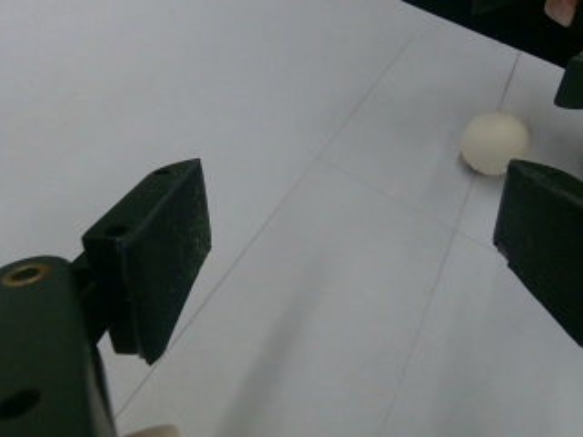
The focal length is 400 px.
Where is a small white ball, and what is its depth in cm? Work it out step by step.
Pixel: (492, 144)
Edge pixels: (469, 166), (516, 118)
Span in the image = sqrt((516 - 469)^2 + (166 - 118)^2) = 67 px
Physical span ≈ 3.9 cm
Distance = focal length * physical span / span in the image = 400 * 3.9 / 67 = 23.3 cm
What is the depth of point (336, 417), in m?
0.16
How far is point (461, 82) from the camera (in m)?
0.33
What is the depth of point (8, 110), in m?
0.21
